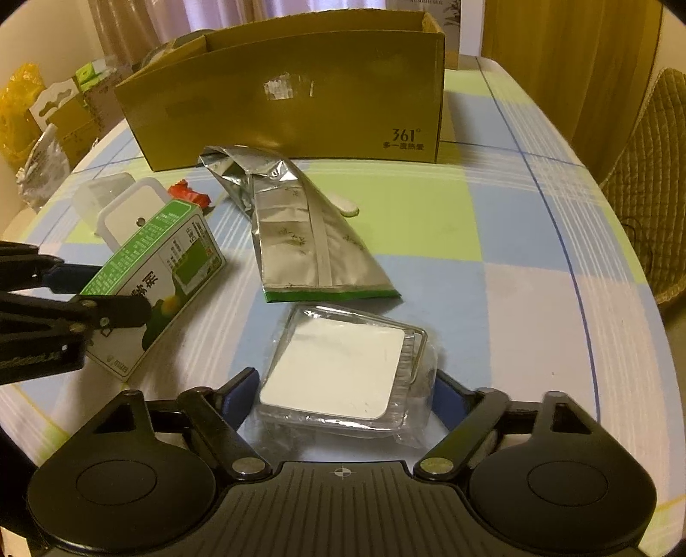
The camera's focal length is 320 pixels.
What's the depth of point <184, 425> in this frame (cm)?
Around 7.9 cm

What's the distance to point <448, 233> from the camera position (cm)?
Around 22.6 cm

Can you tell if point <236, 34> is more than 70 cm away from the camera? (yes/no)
No

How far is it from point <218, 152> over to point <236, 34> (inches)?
Around 11.9 in

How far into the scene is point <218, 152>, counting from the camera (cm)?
Around 22.3 cm

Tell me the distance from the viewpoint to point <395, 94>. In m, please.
Around 0.227 m

